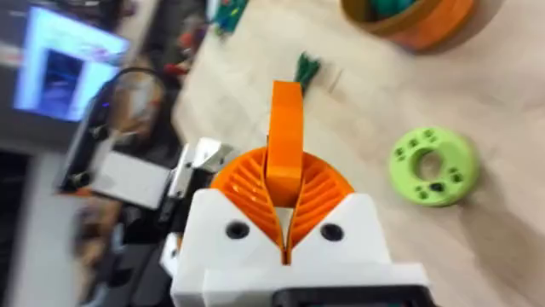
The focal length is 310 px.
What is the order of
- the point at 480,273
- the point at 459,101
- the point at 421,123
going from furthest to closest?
1. the point at 421,123
2. the point at 459,101
3. the point at 480,273

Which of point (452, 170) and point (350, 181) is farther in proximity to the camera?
point (350, 181)

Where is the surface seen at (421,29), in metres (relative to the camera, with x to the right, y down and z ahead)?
(0.162, -0.133, 0.345)

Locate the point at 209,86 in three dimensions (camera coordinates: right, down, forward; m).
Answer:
(-0.185, -0.173, 0.859)

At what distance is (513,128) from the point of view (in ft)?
0.99

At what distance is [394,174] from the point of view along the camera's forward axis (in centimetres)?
36.3

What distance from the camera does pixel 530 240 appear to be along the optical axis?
0.27 m

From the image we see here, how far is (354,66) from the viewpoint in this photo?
475 mm

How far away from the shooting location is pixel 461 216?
0.32 meters

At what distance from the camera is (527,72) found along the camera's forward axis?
306mm

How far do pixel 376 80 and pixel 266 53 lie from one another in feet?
1.00

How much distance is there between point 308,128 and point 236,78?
30.1 cm

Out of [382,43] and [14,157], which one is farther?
[14,157]

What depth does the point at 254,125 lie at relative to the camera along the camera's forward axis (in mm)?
646

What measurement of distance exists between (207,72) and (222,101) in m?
0.17

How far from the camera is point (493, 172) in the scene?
30.7cm

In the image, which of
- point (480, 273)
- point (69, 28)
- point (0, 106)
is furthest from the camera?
point (0, 106)

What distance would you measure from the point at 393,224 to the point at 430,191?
0.07 meters

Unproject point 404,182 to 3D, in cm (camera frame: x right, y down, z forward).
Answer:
(14.6, 3.7, 35.3)

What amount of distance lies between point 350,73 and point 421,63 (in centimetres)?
10.9

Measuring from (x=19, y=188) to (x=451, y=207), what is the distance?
393.7 centimetres

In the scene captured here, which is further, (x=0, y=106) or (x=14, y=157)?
(x=14, y=157)

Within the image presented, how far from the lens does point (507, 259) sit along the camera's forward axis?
28.1 centimetres
